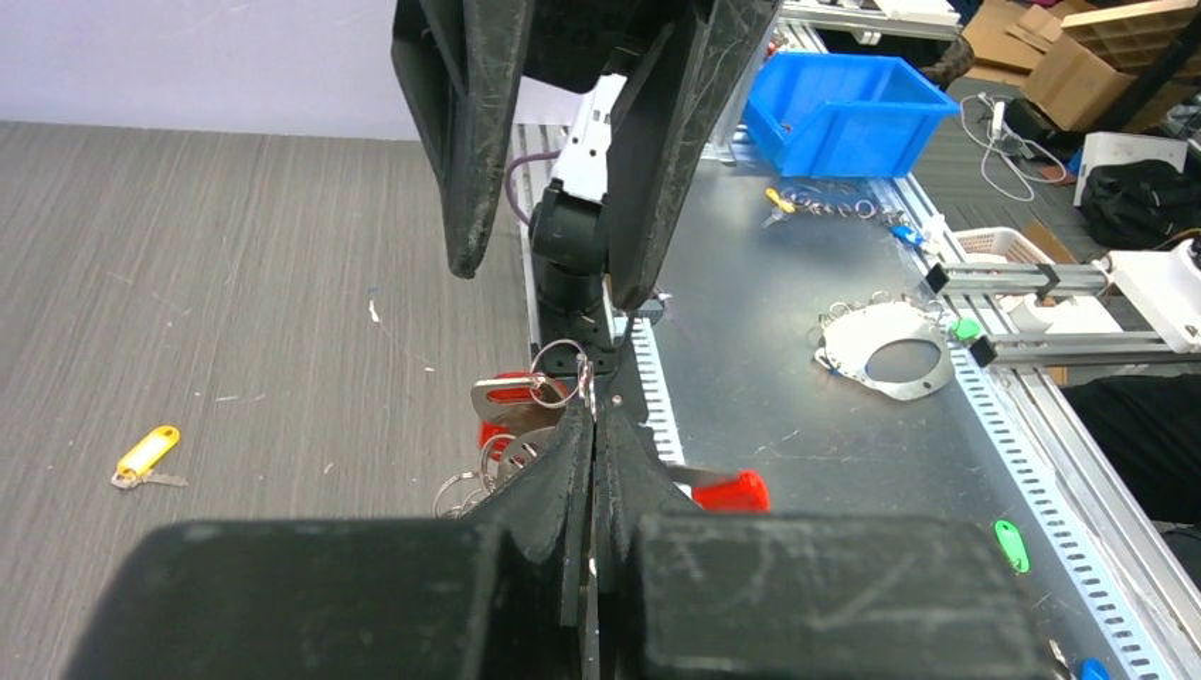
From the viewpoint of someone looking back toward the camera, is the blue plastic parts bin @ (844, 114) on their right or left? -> left
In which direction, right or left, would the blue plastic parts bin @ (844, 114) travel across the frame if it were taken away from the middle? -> right
